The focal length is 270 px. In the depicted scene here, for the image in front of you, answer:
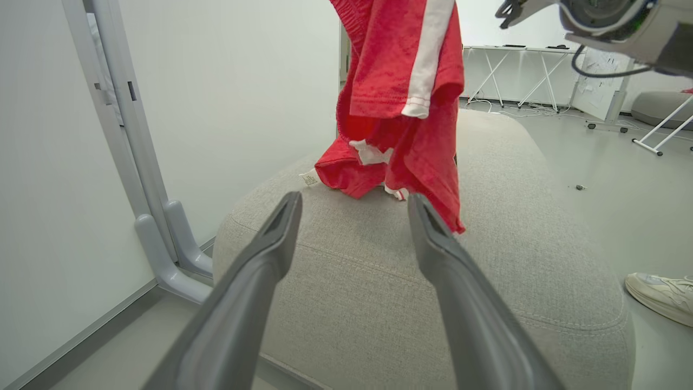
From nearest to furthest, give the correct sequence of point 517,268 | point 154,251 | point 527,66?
1. point 517,268
2. point 154,251
3. point 527,66

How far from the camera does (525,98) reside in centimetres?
323.1

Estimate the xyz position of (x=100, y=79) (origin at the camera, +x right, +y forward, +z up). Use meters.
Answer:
(-0.427, 0.439, 0.189)

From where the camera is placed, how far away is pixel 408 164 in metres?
0.263

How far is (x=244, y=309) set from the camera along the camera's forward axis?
62 mm

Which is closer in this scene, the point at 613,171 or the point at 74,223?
the point at 74,223

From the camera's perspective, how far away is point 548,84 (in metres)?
3.055

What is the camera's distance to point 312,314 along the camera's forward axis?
12.64 inches

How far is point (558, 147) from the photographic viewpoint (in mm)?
2059

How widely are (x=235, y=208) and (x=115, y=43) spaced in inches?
14.83

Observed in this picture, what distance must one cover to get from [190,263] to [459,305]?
28.20 inches

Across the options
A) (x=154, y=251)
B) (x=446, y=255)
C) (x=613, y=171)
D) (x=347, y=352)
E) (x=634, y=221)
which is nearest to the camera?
(x=446, y=255)

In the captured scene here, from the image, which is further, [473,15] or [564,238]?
[473,15]

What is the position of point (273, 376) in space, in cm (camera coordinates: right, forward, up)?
(-13.6, 48.5, -35.1)

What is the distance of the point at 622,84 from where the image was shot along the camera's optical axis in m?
2.237

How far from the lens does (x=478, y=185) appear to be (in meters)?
0.417

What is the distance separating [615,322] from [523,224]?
12.9 cm

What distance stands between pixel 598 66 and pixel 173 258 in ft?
12.142

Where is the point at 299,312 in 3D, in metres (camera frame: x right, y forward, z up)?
(-0.059, 0.329, -0.155)

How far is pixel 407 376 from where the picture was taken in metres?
0.287

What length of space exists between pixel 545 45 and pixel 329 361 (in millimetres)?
3898

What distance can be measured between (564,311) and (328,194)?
29.8 centimetres

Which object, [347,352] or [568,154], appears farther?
[568,154]
